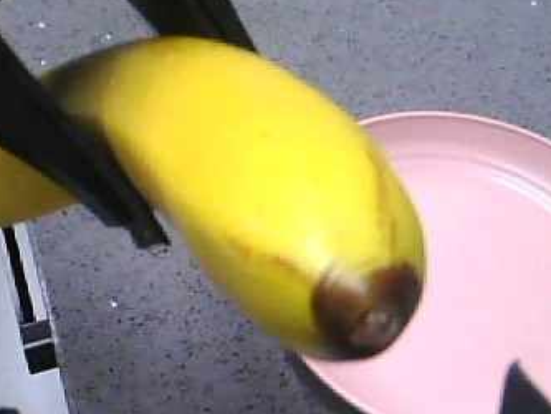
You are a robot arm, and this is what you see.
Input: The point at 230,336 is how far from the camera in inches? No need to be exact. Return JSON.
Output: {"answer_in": 15}
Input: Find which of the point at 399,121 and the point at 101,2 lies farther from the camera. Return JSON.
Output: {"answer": "point at 101,2"}
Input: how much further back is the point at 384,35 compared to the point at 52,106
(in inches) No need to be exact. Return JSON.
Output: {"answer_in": 14}
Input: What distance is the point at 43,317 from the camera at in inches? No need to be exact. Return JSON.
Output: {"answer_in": 15}
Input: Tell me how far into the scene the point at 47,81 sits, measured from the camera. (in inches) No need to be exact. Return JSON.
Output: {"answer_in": 8}
